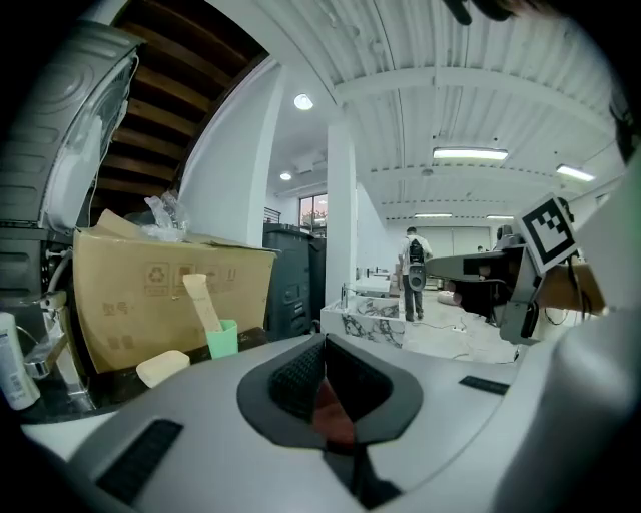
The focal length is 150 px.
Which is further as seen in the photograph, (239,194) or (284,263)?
(284,263)

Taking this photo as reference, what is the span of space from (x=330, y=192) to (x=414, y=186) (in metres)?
3.006

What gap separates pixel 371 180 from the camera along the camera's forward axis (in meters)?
3.000

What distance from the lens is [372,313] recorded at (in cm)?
110.6

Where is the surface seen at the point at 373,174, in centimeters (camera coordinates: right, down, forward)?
(102.3, -173.6, 286.2)

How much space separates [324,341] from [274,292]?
0.943 m

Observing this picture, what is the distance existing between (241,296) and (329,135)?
188.0cm

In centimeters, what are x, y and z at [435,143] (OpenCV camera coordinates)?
(169.8, -174.6, 167.9)

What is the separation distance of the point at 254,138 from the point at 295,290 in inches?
40.87

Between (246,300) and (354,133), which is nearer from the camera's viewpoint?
(246,300)

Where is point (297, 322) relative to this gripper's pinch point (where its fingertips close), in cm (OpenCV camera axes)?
(-21.2, 45.2, 101.5)

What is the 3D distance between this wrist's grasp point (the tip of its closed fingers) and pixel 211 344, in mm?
274

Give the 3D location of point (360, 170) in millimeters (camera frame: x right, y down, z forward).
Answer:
(656, -1589, 2511)

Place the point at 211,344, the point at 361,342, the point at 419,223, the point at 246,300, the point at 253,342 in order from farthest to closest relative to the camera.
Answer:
the point at 419,223 > the point at 246,300 > the point at 253,342 > the point at 211,344 > the point at 361,342

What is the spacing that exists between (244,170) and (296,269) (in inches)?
29.50

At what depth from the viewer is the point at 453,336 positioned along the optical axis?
168.7 cm

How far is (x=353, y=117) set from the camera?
1.482 m

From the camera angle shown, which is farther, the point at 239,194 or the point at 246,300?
the point at 239,194

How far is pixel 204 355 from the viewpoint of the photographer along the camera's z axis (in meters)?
0.270

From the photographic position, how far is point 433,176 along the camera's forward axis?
2324 mm

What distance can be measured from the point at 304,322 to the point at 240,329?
86.4 centimetres

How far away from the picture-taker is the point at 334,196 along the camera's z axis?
141.1 cm

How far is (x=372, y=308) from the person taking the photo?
110.9 centimetres

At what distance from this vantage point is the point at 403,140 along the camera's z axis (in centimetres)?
183.2

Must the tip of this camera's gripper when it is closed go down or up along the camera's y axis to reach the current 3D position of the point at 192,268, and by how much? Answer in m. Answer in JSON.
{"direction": "up", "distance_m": 0.031}

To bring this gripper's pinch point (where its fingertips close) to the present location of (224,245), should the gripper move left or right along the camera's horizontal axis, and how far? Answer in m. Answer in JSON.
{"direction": "left", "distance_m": 0.254}

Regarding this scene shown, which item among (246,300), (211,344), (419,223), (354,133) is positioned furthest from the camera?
(419,223)
